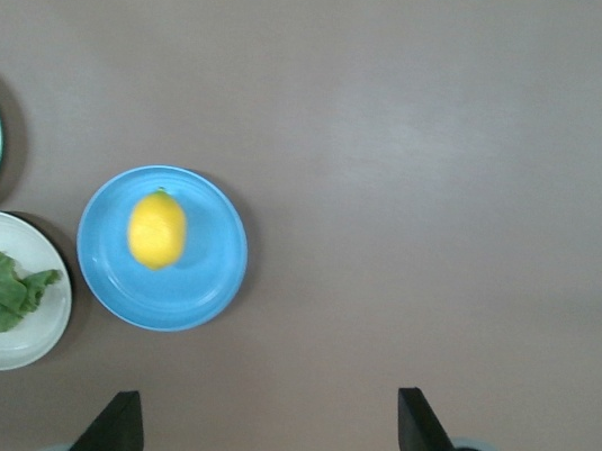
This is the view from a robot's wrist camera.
Is the gripper opening of 0.1 meters wide enough to fit around the lemon? Return JSON. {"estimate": true}
Please say which way the lemon must be moved horizontally for it to be centred in this photo. Return JSON. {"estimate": "right"}
